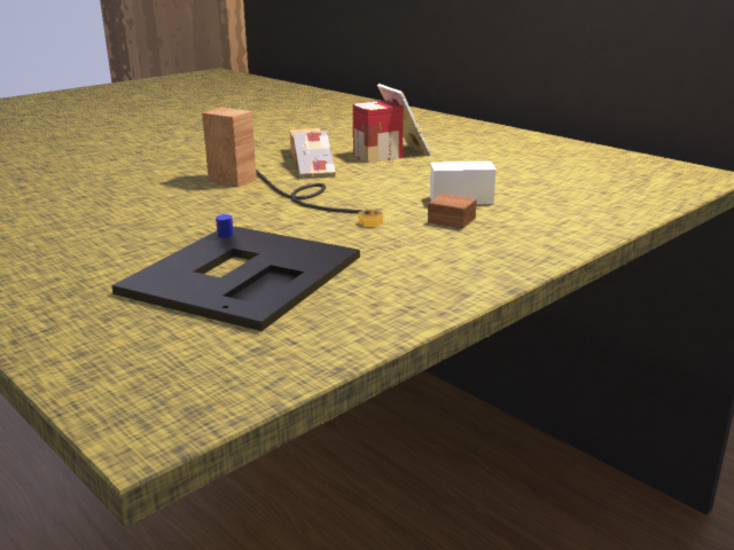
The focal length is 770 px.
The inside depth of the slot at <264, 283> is 0.7 cm.
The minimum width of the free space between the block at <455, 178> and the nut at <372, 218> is 9.0 cm.
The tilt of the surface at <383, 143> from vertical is 0°.
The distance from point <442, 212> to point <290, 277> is 23.0 cm.
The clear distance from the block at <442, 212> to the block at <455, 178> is 2.9 cm.
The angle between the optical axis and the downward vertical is 66°.
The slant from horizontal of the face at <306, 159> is 24°.
